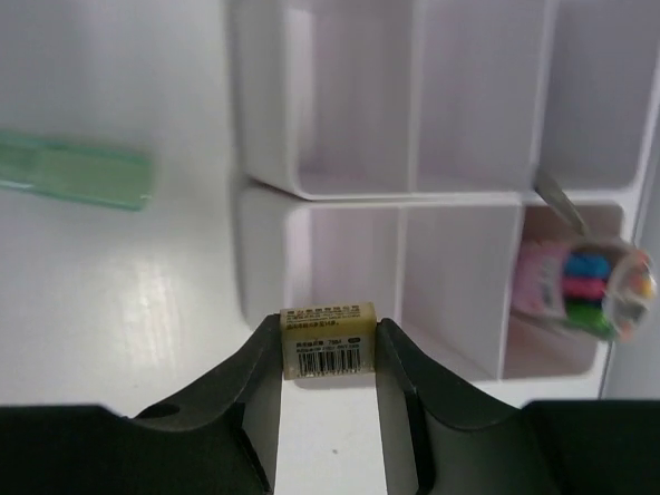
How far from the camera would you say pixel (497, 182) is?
~20.8 cm.
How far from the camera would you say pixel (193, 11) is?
~21.4 cm.
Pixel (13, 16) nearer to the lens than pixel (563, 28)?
Yes.
